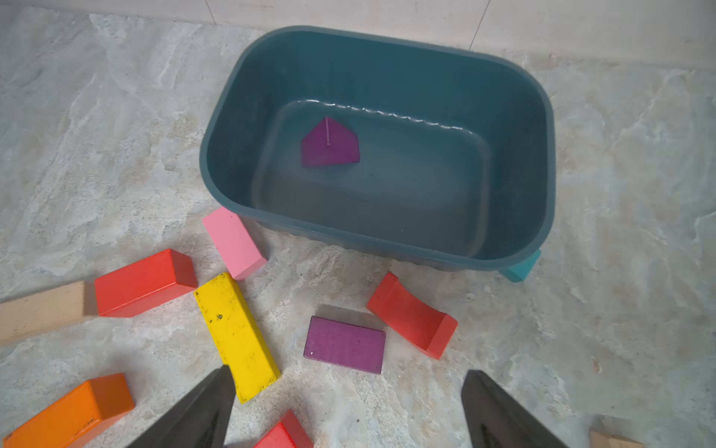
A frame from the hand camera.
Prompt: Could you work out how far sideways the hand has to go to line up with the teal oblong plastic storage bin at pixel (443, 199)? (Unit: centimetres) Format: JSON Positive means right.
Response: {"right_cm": 8.8}

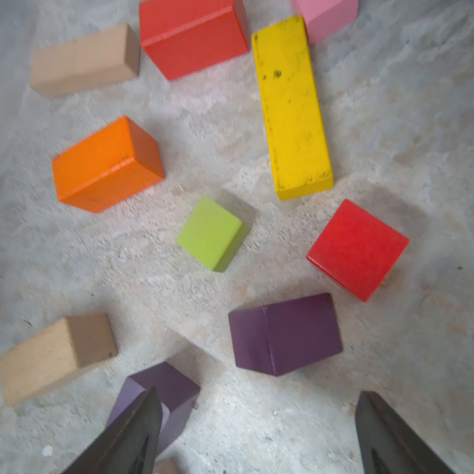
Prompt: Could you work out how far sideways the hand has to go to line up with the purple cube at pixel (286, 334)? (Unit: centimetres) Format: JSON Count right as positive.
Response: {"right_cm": 1.2}

